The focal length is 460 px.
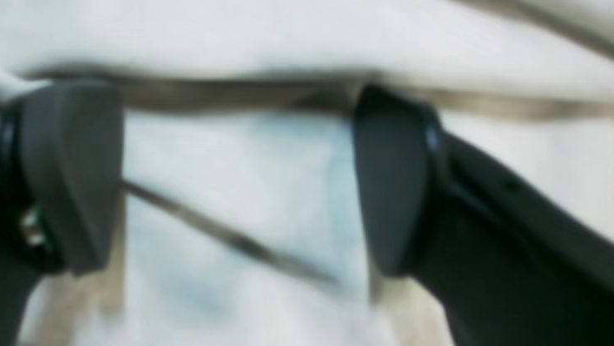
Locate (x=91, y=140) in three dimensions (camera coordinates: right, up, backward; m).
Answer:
(-0.041, 0.006, -0.082)

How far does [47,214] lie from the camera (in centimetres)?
7.2

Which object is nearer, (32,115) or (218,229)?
(32,115)

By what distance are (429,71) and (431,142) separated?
0.099 feet

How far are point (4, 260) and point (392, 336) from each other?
8.8 centimetres

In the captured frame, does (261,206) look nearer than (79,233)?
No

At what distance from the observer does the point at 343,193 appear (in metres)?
0.112

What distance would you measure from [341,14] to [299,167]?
0.119 feet

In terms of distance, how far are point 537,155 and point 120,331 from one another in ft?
0.355

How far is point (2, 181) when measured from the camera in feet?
0.222

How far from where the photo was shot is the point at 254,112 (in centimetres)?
10.8

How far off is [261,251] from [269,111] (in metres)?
0.034

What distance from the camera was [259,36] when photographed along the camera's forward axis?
0.331 ft

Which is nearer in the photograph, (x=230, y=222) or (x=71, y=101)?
(x=71, y=101)

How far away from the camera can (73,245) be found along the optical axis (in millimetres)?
78

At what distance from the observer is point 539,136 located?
0.384ft

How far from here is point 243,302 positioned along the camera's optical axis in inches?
4.34

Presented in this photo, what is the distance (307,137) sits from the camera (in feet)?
0.362

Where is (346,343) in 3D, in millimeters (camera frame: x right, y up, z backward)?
(9, -41, -115)

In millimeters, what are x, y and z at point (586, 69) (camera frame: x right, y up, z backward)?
(67, 25, -121)
